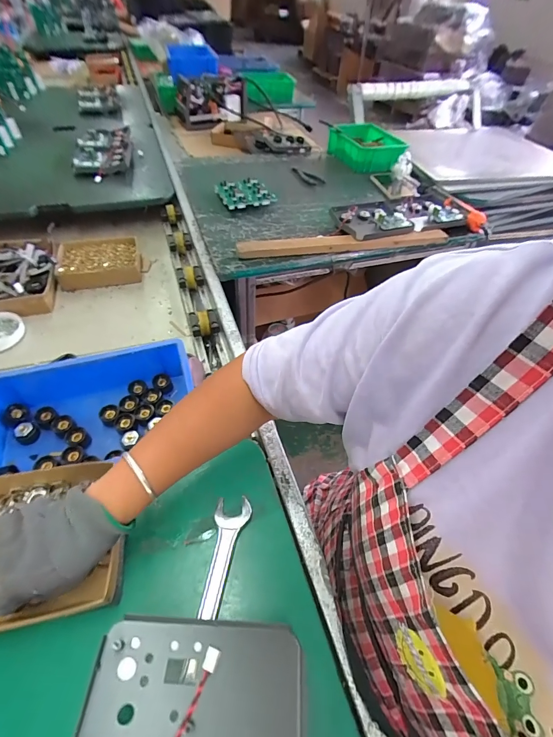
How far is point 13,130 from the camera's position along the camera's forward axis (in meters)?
1.017

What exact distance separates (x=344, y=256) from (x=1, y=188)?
35.34 inches

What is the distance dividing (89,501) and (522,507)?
31.5cm

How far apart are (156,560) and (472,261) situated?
391 mm

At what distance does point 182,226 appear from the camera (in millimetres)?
895

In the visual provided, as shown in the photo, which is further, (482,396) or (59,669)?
(59,669)

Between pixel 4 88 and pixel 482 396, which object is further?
pixel 4 88

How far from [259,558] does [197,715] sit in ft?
0.442

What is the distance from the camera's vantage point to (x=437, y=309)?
0.200m

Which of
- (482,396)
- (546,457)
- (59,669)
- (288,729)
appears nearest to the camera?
(546,457)

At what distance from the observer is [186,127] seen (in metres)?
1.360

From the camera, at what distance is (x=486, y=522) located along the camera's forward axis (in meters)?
0.190

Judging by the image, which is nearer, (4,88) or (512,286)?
(512,286)

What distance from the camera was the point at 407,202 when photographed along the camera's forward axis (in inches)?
35.26

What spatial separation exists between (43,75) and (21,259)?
77.57 inches

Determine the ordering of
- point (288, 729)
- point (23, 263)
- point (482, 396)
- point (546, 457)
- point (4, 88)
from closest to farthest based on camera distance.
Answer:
point (546, 457)
point (482, 396)
point (288, 729)
point (23, 263)
point (4, 88)

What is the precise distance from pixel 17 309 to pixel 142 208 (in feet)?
1.293

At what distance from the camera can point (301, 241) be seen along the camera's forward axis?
2.436 feet

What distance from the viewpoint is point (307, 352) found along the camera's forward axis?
279 millimetres

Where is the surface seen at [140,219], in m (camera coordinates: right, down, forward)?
(-0.371, -0.406, 0.933)

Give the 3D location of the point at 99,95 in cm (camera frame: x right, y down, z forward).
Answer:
(-66.2, -102.2, 128.0)

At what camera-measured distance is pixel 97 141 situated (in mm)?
1007

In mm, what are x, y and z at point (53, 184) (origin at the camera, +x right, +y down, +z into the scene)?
(-577, -478, 889)
